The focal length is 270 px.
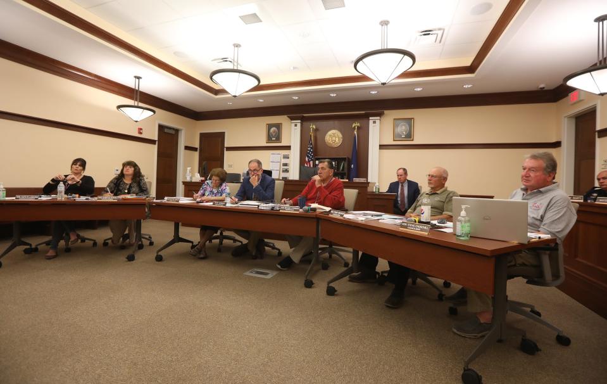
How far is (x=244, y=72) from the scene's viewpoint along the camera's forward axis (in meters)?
4.24

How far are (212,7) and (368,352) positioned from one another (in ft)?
14.5

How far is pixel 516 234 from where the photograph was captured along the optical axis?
1465mm

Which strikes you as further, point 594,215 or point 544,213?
point 594,215

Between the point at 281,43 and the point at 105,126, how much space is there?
4224 millimetres

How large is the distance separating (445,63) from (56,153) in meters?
7.53

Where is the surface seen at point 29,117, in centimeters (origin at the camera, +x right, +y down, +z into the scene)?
(-470, -128, 468)

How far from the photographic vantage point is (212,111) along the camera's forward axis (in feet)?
26.7

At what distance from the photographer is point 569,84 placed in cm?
374

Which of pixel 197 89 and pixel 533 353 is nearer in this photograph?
pixel 533 353

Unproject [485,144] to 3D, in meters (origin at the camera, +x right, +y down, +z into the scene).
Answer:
(4.04, -1.05, 6.08)

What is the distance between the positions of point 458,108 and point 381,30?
10.3 ft

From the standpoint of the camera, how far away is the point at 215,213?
10.1 feet

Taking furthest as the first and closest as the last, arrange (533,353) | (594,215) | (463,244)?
(594,215), (533,353), (463,244)

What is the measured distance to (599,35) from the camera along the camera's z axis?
347 cm

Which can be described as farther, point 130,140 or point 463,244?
point 130,140

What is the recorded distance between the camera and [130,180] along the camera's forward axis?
4020 mm

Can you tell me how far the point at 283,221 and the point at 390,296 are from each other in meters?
1.20

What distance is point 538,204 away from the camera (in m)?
1.91

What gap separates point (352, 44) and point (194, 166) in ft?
19.1

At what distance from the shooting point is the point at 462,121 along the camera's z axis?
6180 mm

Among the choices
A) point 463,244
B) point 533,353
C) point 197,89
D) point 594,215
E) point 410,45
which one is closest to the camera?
point 463,244

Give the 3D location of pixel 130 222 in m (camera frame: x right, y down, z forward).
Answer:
(-2.50, 0.43, 3.94)
